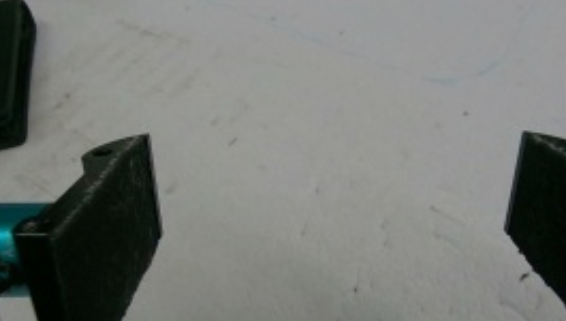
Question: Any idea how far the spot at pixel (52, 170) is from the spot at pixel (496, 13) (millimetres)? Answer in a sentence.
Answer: The 3D distance between the spot at pixel (52, 170) and the spot at pixel (496, 13) comes to 224 millimeters.

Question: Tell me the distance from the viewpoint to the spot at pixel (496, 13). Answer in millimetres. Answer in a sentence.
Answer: In this image, the depth of the spot at pixel (496, 13) is roughly 240 millimeters.

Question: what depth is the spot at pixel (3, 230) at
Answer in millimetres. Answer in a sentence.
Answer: From the viewpoint of this photo, the spot at pixel (3, 230) is 77 millimeters away.

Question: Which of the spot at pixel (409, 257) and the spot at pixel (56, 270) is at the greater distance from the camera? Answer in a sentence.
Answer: For the spot at pixel (409, 257) versus the spot at pixel (56, 270), the deeper object is the spot at pixel (409, 257).

